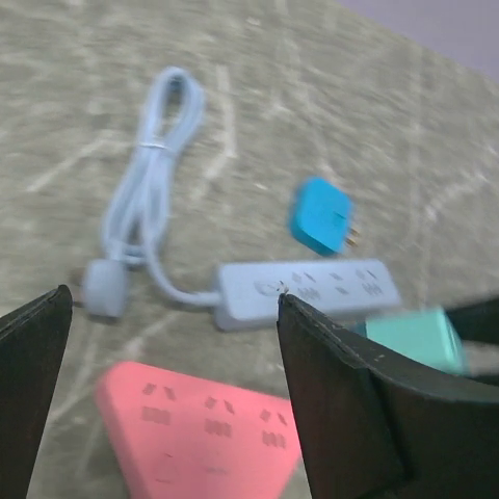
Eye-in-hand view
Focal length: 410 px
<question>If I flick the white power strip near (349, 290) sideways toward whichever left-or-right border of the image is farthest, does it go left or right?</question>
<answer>left</answer>
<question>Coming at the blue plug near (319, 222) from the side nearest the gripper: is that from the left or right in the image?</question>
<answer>left</answer>
